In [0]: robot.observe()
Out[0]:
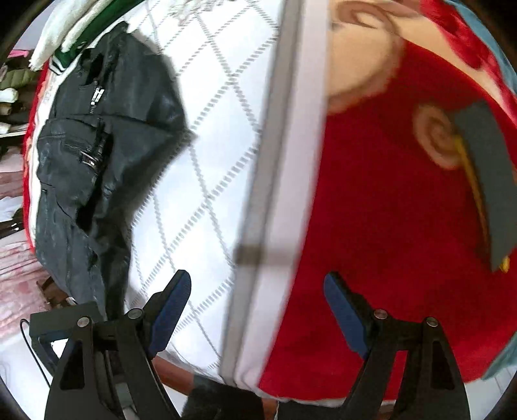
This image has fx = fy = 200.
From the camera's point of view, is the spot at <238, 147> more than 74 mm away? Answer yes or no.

Yes

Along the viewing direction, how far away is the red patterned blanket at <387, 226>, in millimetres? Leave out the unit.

136

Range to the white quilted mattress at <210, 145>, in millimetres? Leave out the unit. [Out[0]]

165

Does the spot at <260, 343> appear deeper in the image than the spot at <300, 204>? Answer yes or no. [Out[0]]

Yes

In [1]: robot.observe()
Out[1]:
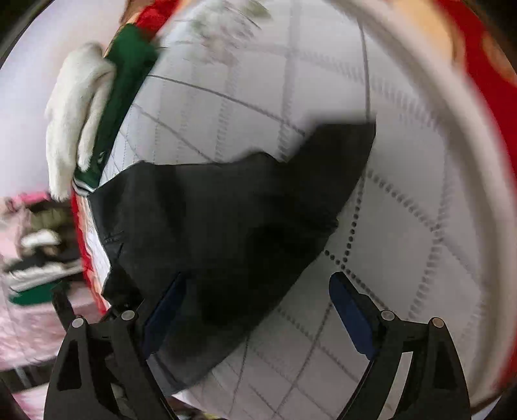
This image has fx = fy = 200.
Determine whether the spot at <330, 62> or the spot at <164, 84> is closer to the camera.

spot at <330, 62>

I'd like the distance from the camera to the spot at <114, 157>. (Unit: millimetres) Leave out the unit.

339

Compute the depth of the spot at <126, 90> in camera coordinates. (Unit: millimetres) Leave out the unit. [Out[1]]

248

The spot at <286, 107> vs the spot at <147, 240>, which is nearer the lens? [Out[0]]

spot at <286, 107>

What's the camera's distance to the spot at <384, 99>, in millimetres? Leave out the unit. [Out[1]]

115

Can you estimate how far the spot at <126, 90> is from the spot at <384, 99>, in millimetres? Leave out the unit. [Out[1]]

399

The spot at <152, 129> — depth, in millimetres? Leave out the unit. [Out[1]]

265

